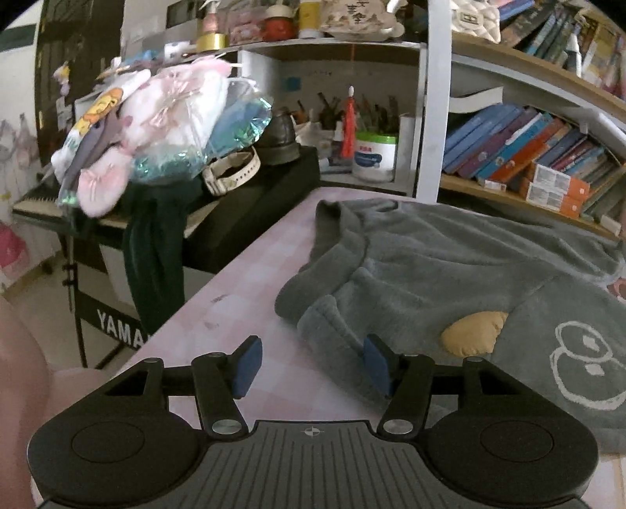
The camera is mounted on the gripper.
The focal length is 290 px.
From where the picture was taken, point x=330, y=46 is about 48 cm away.
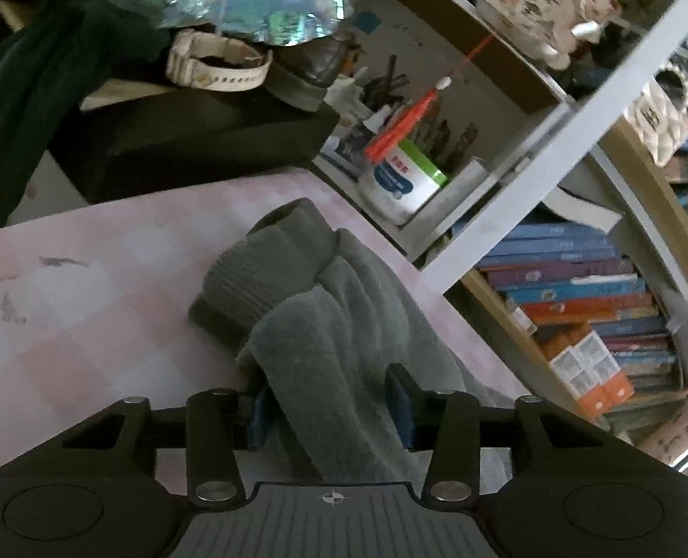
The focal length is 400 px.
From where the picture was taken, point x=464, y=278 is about 49 cm away.
